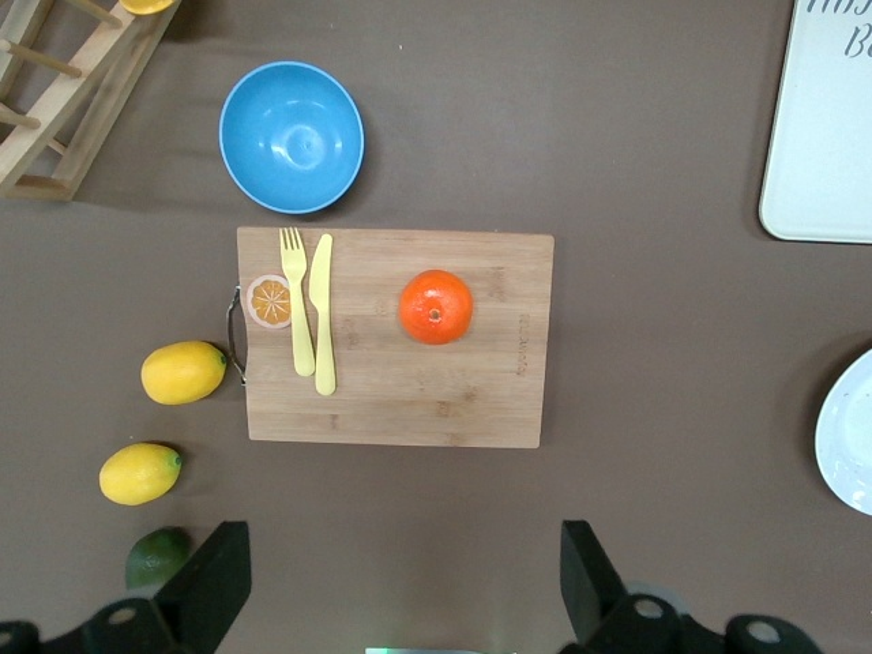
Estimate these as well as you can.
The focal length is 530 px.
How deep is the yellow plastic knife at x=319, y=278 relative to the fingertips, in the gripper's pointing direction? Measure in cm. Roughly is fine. 40
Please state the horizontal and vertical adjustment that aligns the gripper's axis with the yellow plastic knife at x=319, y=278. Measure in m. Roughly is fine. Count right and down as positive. -0.12, -0.08
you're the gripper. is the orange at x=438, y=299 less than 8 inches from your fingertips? nope
